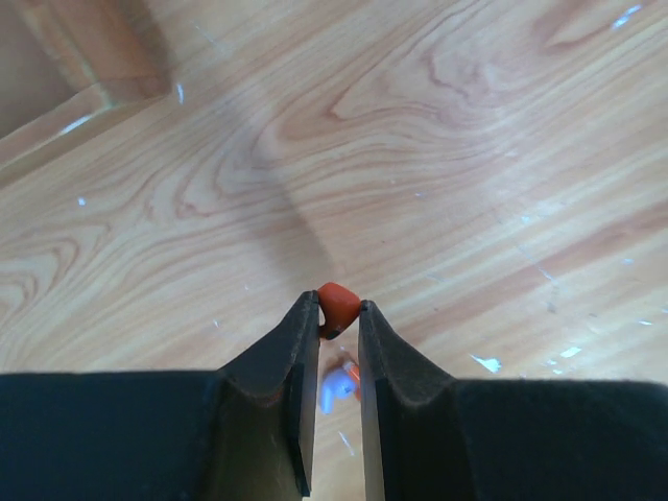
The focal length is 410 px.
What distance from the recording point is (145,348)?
203mm

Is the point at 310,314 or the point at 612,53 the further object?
the point at 612,53

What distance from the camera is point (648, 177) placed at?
171 millimetres

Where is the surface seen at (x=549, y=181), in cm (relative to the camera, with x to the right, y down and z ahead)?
(8.8, -3.1, 17.1)

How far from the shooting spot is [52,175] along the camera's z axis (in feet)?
0.54

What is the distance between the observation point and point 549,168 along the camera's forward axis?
0.17 metres

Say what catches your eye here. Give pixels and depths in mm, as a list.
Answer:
- tiny orange plastic earbud [339,305]: 132 mm
- wooden table [470,157]: 166 mm

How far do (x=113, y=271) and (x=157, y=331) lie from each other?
0.118 ft

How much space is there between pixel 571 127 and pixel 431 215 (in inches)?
2.55

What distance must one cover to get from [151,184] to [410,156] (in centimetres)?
10.7

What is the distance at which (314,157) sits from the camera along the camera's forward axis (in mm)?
165

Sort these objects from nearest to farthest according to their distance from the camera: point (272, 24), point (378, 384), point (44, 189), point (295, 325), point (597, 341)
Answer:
point (378, 384) < point (295, 325) < point (272, 24) < point (44, 189) < point (597, 341)

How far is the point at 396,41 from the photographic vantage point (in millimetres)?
147

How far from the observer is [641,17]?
0.478 ft

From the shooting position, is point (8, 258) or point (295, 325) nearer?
point (295, 325)

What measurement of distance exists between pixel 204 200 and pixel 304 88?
6.2 centimetres

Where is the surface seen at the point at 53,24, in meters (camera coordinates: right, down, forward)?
(-0.073, -0.058, 0.102)

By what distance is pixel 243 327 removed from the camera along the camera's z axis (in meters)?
0.20
